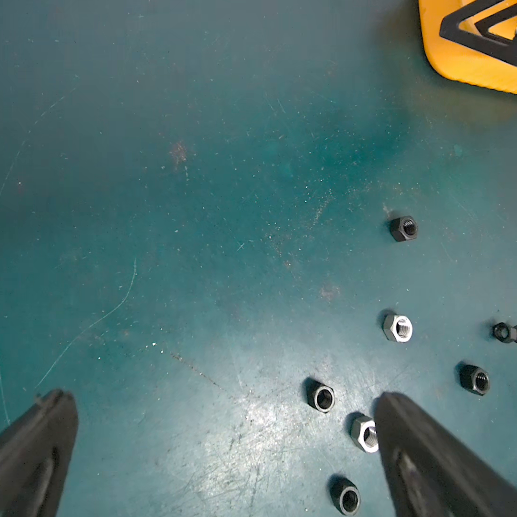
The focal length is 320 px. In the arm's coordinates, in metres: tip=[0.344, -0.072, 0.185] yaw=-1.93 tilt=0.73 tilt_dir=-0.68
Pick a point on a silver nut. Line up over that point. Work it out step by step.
Silver nut: pixel (399, 328)
Where the gripper would land: (167, 343)
Offset right in the picture ≈ 0.229 m
Offset up in the picture ≈ 0.007 m
Picture right, in the arm's axes = (cos(yaw), sin(yaw)) = (cos(-1.93), sin(-1.93)) = (-0.352, -0.936)
Picture up, in the arm's axes = (-sin(yaw), cos(yaw)) = (0.936, -0.352)
Move = offset right × picture right + offset up × picture up = 0.229 × (-0.352, -0.936) + 0.007 × (0.936, -0.352) = (-0.074, -0.217) m
New position = tip + move = (0.344, -0.072) + (-0.074, -0.217) = (0.270, -0.289) m
Length of the move = √((-0.074)² + (-0.217)²) = 0.229 m
Lined up before the move (within 0.02 m)? 0.229 ≥ 0.02, so no
